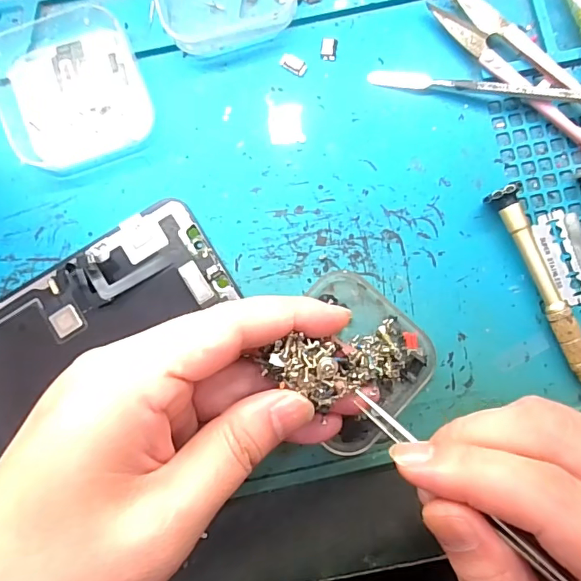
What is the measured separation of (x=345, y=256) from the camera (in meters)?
0.214

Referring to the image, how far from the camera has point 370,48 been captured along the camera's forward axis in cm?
21.7

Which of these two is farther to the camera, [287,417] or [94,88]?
[94,88]

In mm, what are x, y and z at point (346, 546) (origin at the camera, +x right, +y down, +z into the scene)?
(25, 111, 208)

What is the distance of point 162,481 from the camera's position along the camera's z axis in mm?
145

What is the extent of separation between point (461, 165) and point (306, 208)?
0.076 meters

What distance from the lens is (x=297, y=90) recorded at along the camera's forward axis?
21.9 centimetres

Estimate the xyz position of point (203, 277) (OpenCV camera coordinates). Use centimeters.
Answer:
(-3.8, -0.6, 21.4)

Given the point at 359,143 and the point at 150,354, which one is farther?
the point at 359,143

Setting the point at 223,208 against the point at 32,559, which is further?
the point at 223,208

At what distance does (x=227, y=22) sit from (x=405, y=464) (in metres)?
0.208

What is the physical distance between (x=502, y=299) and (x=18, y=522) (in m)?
0.189

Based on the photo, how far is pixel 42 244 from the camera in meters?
0.229

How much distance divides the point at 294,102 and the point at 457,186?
86 mm

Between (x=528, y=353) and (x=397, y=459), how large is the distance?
0.092 meters

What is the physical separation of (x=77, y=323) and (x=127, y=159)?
7.9 centimetres

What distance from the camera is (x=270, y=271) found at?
217 millimetres

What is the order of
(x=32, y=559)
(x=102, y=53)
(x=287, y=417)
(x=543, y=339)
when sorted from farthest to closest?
1. (x=102, y=53)
2. (x=543, y=339)
3. (x=287, y=417)
4. (x=32, y=559)

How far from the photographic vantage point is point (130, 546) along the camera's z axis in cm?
13.5

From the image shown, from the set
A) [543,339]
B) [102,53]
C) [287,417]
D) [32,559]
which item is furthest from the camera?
[102,53]

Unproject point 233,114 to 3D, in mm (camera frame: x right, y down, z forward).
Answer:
(-26, -84, 222)

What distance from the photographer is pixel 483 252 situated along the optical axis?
0.207 meters

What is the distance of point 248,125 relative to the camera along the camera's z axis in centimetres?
22.1
